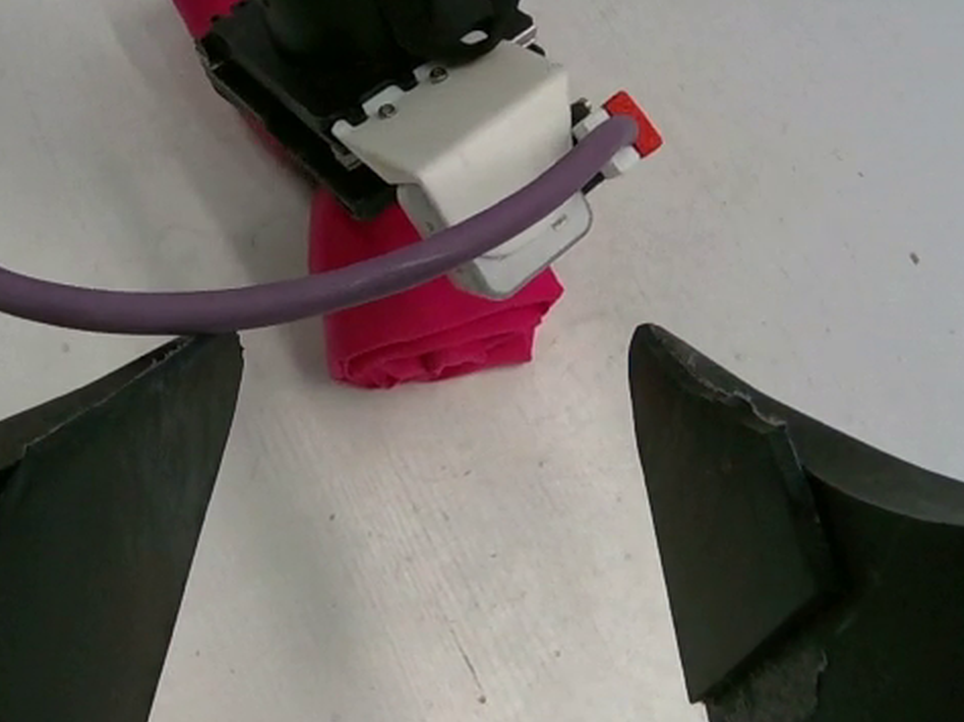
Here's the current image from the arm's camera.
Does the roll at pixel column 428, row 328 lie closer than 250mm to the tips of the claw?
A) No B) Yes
B
